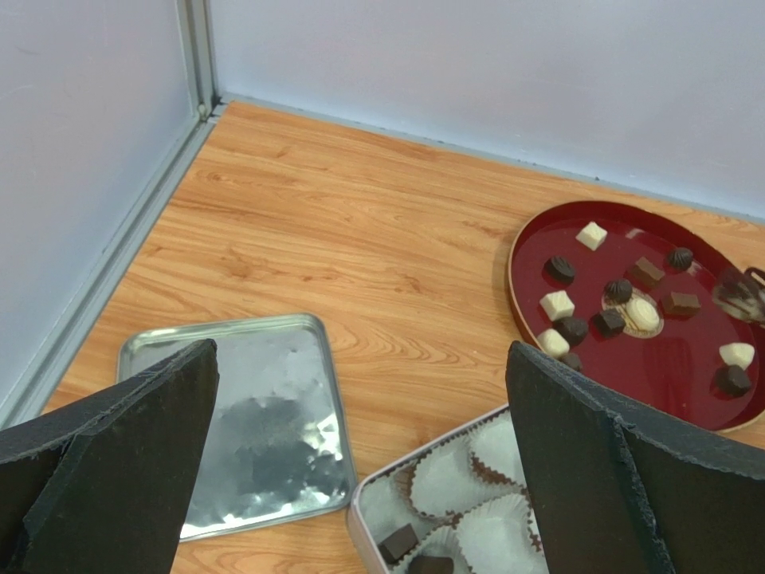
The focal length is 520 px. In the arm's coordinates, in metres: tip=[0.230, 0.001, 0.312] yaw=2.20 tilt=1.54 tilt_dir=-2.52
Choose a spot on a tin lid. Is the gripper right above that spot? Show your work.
Tin lid: pixel (277, 475)
Where the gripper would land: (310, 563)
Offset right in the picture ~ -0.031 m
Offset up in the picture ~ 0.065 m
Picture right, in the arm's axes = (cos(yaw), sin(yaw)) = (cos(2.20), sin(2.20)) = (-0.589, 0.808)
Picture up, in the arm's axes = (-sin(yaw), cos(yaw)) = (-0.808, -0.589)
Move = offset right * picture right + offset up * picture up = -0.031 * (-0.589, 0.808) + 0.065 * (-0.808, -0.589) = (-0.034, -0.063) m
Target = tip + move = (0.230, 0.001) + (-0.034, -0.063) = (0.196, -0.062) m
Length of the move = sqrt((-0.034)**2 + (-0.063)**2) = 0.072 m
Lined up (within 0.02 m)? 0.072 >= 0.02, so no
